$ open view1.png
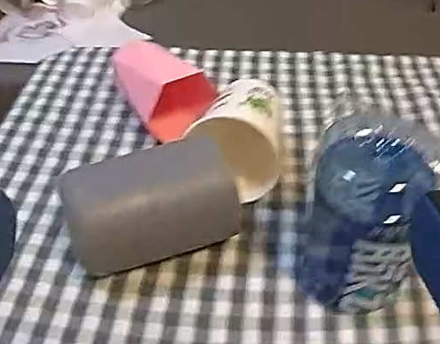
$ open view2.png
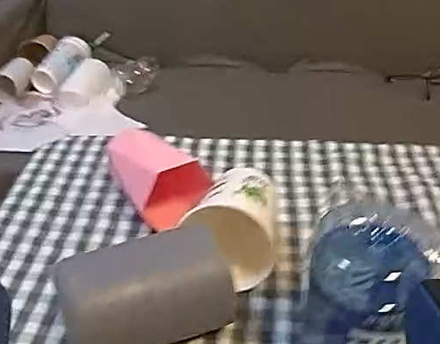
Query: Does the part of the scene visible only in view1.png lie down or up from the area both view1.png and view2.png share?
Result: Down
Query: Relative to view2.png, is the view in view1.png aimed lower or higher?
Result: Lower
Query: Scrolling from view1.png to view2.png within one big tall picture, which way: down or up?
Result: Up
